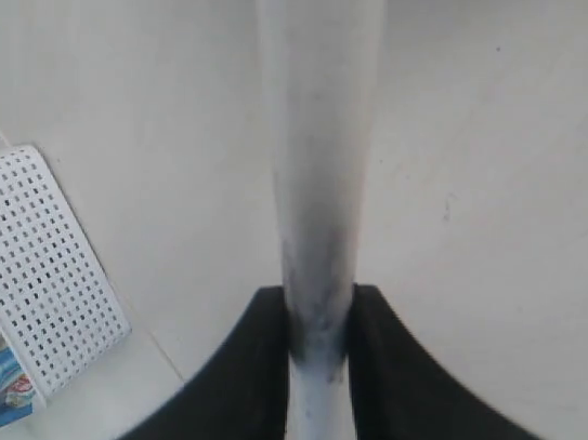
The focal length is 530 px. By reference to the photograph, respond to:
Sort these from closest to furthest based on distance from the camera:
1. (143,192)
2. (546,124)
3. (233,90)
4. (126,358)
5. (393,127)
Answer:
(546,124) < (393,127) < (233,90) < (143,192) < (126,358)

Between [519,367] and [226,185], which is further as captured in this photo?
[226,185]

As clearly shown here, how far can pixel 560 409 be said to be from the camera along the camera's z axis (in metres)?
0.209

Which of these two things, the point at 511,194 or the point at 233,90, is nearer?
the point at 511,194

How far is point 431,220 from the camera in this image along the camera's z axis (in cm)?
20.8

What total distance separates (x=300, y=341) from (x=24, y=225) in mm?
398

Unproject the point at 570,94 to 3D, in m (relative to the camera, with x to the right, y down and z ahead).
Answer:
(0.080, -0.036, 0.150)

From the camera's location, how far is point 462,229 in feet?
0.655

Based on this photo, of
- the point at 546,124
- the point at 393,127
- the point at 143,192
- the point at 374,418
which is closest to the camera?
the point at 374,418

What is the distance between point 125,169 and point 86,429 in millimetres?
683

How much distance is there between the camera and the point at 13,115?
1.564 ft

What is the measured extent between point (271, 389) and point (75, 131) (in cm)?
36.9

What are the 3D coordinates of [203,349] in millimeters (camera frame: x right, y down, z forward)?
(-70, 101, 427)

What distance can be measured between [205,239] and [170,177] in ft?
0.147

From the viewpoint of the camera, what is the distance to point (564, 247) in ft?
0.574

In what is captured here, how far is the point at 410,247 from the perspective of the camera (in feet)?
0.730

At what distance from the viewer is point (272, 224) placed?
0.285m

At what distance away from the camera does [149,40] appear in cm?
28.4

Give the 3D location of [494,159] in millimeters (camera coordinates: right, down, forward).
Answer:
(67, -20, 177)

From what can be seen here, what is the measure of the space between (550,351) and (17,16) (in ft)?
1.291

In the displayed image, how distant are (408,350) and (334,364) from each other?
28 millimetres

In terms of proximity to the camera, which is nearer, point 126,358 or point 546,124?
point 546,124

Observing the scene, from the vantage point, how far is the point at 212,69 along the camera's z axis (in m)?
0.258
